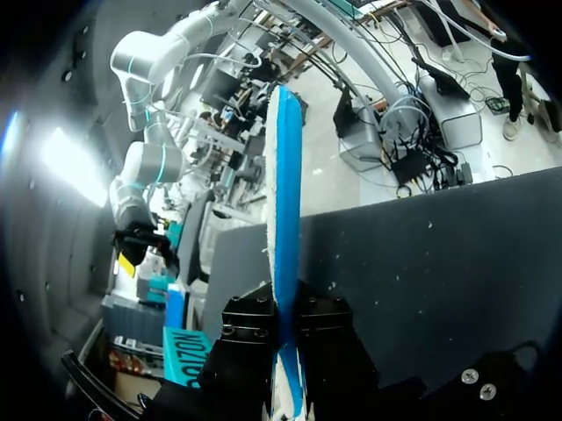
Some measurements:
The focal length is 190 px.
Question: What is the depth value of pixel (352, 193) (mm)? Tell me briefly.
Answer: Relative to the camera, pixel (352, 193) sits at a depth of 1149 millimeters.

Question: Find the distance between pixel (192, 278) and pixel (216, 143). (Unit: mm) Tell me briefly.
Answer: A string stretched from pixel (192, 278) to pixel (216, 143) would measure 1530 millimeters.

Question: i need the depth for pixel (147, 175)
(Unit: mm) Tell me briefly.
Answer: Pixel (147, 175) lies at roughly 374 millimeters from the camera.

